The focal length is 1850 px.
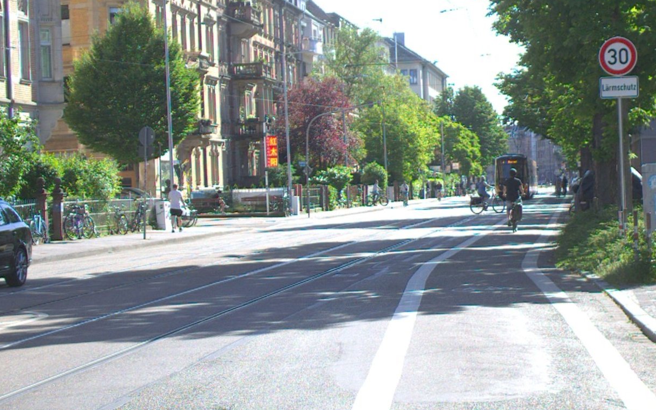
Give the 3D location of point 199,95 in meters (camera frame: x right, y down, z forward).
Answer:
(-5.42, -4.62, 78.48)

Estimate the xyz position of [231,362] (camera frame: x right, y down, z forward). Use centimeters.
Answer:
(-81, 133, 1577)

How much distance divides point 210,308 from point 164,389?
30.3 ft

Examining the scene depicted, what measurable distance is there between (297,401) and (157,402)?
99cm

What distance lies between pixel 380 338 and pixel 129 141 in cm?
6175

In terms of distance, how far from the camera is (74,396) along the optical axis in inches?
539

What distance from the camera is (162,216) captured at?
6525 centimetres

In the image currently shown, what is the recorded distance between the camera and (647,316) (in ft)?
64.7

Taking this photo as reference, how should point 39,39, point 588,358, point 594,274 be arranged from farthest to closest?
point 39,39, point 594,274, point 588,358

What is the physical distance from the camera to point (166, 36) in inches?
3116

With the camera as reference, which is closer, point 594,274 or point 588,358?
point 588,358

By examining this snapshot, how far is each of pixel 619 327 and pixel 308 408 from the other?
701 cm

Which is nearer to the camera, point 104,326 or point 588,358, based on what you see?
point 588,358

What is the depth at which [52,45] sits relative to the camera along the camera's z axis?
73.6m

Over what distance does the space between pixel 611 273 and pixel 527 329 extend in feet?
27.2

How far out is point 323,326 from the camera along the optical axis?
19.5 meters

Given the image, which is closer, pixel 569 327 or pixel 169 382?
pixel 169 382

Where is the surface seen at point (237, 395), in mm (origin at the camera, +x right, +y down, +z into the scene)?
(-640, 1345, 13204)

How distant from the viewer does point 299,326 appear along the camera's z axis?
19.5 meters

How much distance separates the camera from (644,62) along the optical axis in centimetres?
2857

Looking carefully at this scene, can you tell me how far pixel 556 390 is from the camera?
13.1m

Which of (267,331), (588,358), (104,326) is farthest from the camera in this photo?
(104,326)

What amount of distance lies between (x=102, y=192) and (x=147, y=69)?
20.9 m
